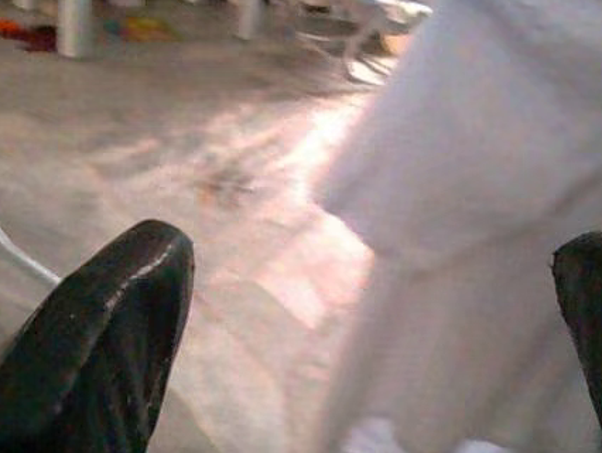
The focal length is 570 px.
I'd like to know how much farther pixel column 235, row 196 is than pixel column 430, row 432 from where the camera is. Measure in centimeters.

Roughly 52.9 centimeters farther from the camera.

Has pixel column 423, row 341 got more than 200 centimeters of space between it and the camera?

No.

Work out how far pixel column 133, row 271 is from the camera's viewpoint. Measure in centimeters.

Depth: 7.8 centimeters.

Find the depth of pixel column 547, row 160. Measure in centimeters.

The camera is 49.8 centimeters from pixel column 547, row 160.

